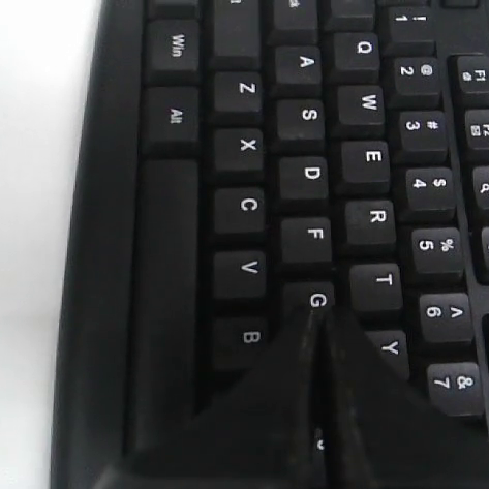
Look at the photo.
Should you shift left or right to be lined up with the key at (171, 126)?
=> left
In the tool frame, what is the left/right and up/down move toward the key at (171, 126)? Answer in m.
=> left: 0.044 m, up: 0.048 m
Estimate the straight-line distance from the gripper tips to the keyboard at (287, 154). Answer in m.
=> around 0.066 m
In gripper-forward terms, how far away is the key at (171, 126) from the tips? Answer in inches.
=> around 2.1 in
